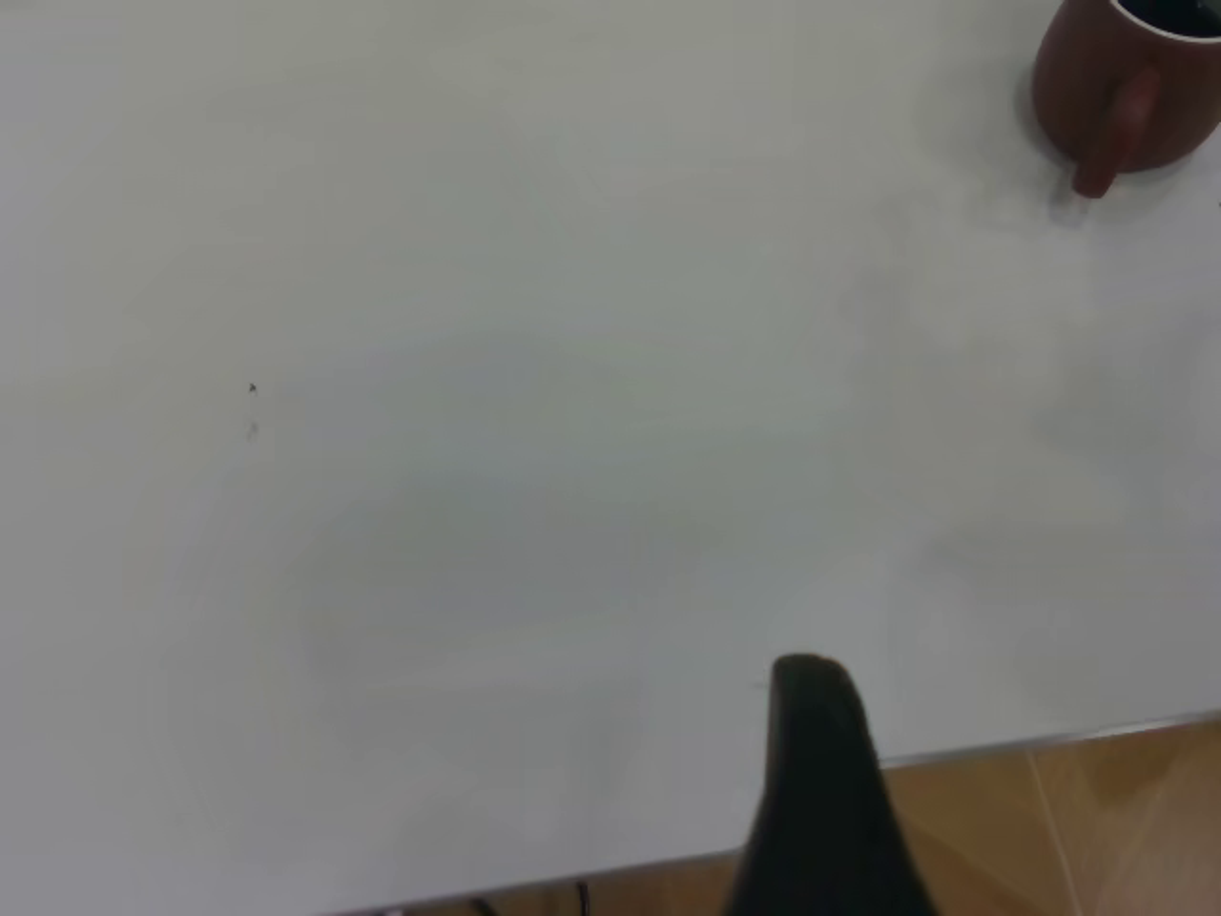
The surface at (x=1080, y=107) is 3.5cm above the table.
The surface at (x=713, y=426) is 0.0cm above the table.
